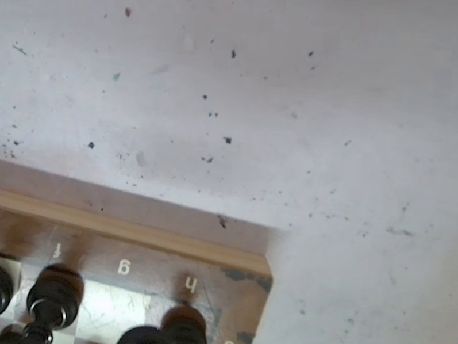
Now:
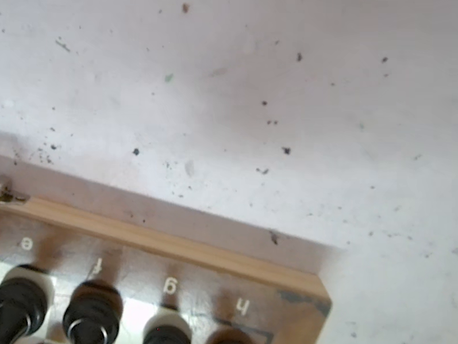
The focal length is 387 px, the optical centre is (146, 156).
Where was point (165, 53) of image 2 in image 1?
[113, 53]
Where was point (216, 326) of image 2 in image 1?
[169, 304]
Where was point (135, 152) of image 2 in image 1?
[90, 145]
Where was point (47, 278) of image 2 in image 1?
[13, 263]
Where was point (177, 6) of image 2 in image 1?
[120, 10]
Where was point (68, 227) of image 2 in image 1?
[29, 215]
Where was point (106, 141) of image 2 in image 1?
[64, 136]
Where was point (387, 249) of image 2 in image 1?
[326, 230]
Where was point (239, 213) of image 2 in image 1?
[188, 199]
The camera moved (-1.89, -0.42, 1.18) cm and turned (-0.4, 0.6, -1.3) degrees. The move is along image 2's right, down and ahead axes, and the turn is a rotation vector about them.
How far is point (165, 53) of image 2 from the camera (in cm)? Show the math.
Same point in image 1: (113, 53)
Lens distortion: small, but non-square pixels can throw off triangulation
Depth by eye ≈ 12.5 cm
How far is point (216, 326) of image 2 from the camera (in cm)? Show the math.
Same point in image 1: (169, 304)
Lens distortion: small, but non-square pixels can throw off triangulation
Depth by eye ≈ 13.6 cm
